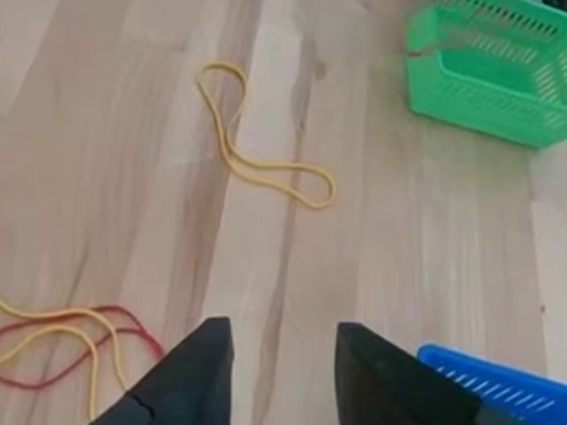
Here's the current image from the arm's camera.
From where the picture was taken, the spot at pixel (24, 126) is about thirty-five centimetres away.
Of the two, the spot at pixel (545, 63) and the spot at pixel (217, 180), the farther is the spot at pixel (545, 63).
Looking at the spot at pixel (176, 71) and the spot at pixel (301, 322), what sits nearer the lens is the spot at pixel (301, 322).
The depth of the spot at pixel (241, 185) is thirty-eight centimetres.
The 3D distance between the spot at pixel (301, 322) and the spot at pixel (545, 63) comes to thirty-four centimetres.
